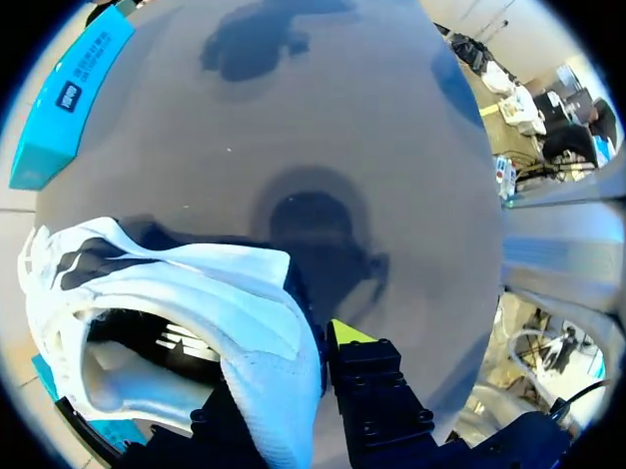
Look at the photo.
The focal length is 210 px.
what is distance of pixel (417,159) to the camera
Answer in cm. Somewhere near 18.1 centimeters.
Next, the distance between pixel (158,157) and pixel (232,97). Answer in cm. Around 10.1 centimeters, point to point.
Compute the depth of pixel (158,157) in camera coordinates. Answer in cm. 17.1 centimeters from the camera.
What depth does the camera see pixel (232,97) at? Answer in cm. The depth is 17.4 centimeters.
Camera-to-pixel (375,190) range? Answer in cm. I'd estimate 18.0 centimeters.
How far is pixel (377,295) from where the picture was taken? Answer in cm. 18.1 centimeters or so.
